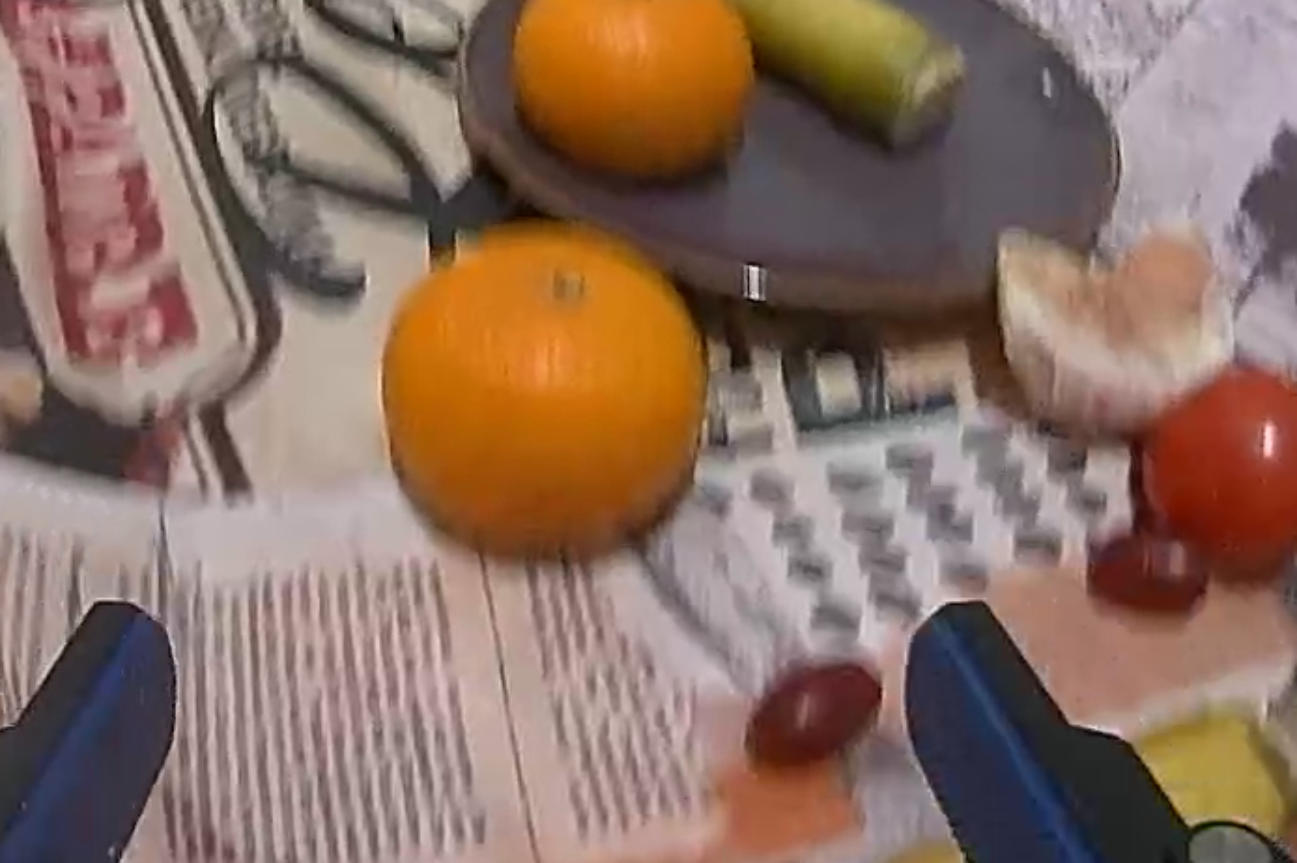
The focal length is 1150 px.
Q: need distance the orange at (546, 370) to the red tomato at (1243, 464)
A: approximately 152 mm
Q: How far back from the lens is the red tomato?
A: approximately 214 mm
Q: I'm about to grab the orange at (546, 370). How wide is it?
A: approximately 64 mm
Q: Between the orange at (546, 370) and the dark plate, which is nearer the lens?
A: the orange
